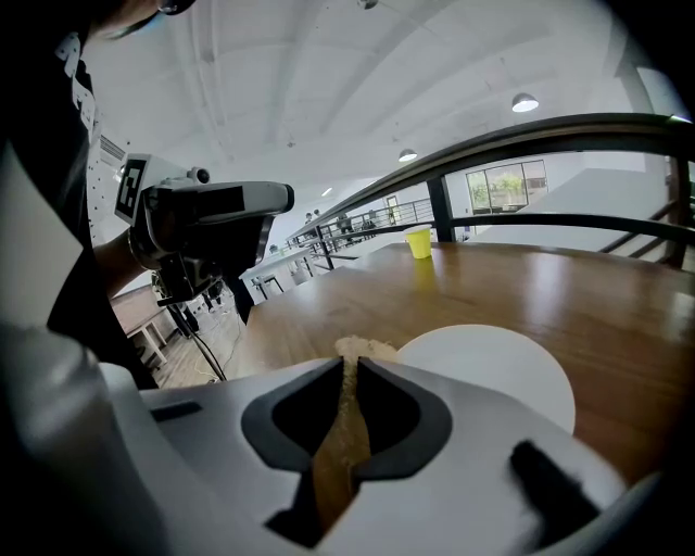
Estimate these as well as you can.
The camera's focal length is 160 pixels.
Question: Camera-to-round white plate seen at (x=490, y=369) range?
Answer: 4.0 in from the camera.

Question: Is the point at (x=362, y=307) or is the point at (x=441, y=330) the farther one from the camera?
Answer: The point at (x=362, y=307) is the farther one.

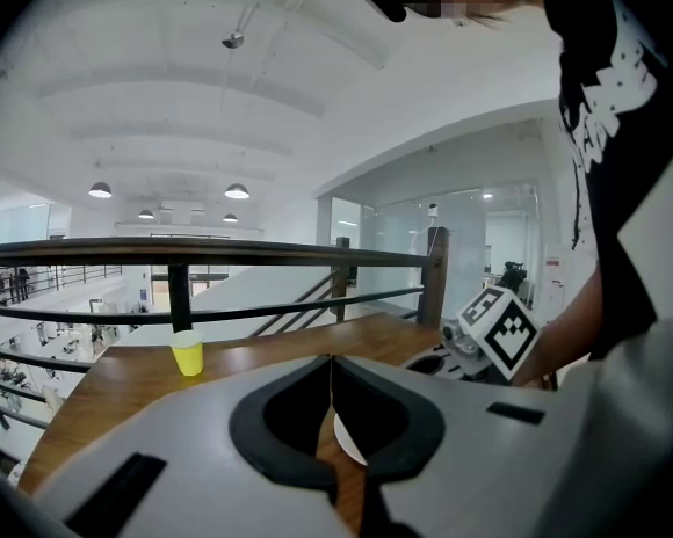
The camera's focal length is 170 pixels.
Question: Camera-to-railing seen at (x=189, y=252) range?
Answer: 16.0 in from the camera.

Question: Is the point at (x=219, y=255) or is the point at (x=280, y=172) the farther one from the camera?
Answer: The point at (x=280, y=172) is the farther one.

